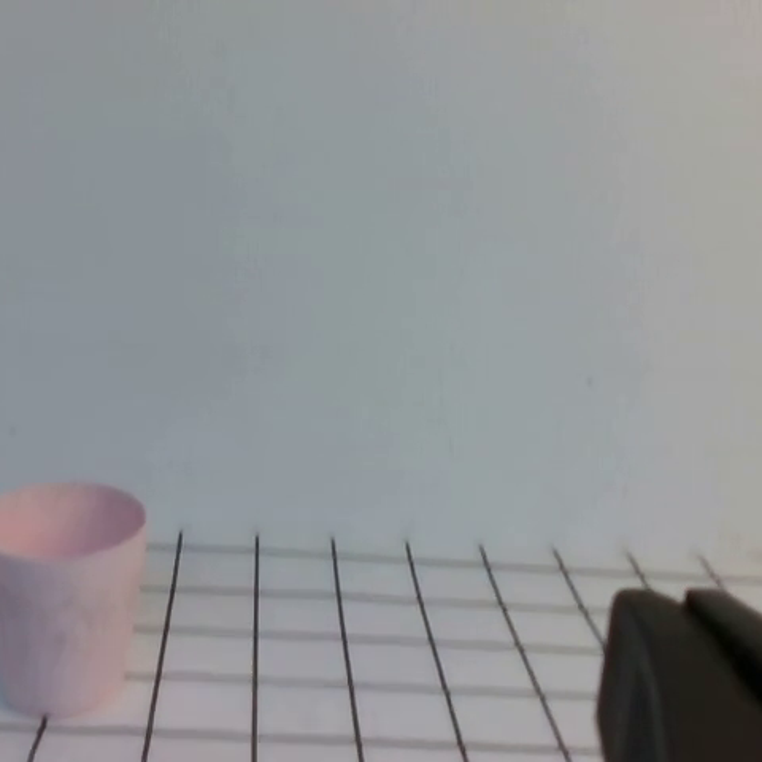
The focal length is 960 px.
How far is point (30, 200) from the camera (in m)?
0.490
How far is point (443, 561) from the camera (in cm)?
52.5
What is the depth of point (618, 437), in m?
0.527
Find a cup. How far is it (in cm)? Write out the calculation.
Location: (78, 635)
Opposite edges: (61, 484), (61, 715)
Apparent size = 715 − 484 = 231 px
Real size ≈ 9.8 cm
Distance from the camera = focal length × real size ÷ apparent size = 960 × 9.8 ÷ 231 = 40.7 cm
